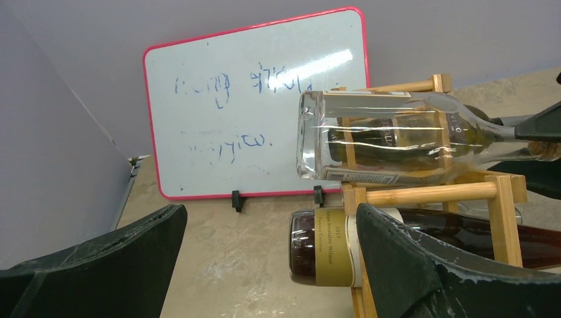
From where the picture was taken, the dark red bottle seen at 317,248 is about 9.9 in away.
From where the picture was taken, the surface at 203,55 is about 20.3 in away.
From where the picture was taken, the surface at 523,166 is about 11.6 in away.
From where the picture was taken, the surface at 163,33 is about 21.2 in away.
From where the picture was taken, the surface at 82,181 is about 22.1 in away.
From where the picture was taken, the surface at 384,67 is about 24.7 in away.
